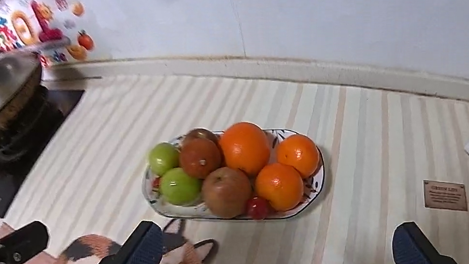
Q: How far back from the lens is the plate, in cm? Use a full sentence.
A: The estimated depth of the plate from the camera is 41.7 cm.
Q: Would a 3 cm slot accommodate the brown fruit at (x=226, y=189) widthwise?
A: No.
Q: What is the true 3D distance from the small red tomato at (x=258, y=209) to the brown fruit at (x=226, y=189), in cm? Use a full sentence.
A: The actual distance between the small red tomato at (x=258, y=209) and the brown fruit at (x=226, y=189) is close to 4.9 cm.
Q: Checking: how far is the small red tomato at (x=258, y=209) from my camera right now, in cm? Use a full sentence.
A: In this image, the depth of the small red tomato at (x=258, y=209) is roughly 37.1 cm.
